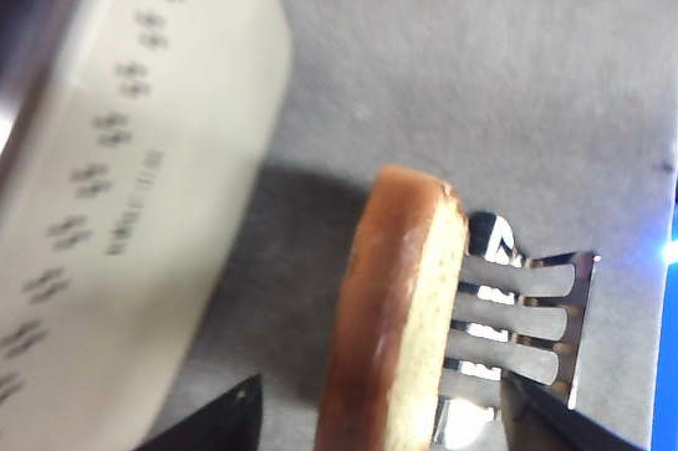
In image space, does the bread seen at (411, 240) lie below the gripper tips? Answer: No
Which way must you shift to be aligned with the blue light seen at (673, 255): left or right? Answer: Right
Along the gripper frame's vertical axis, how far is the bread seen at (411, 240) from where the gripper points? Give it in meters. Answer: 0.029 meters up
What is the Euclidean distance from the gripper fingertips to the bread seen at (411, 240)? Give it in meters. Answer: Approximately 0.046 meters
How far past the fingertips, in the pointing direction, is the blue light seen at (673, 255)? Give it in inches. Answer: Approximately 6.6 inches
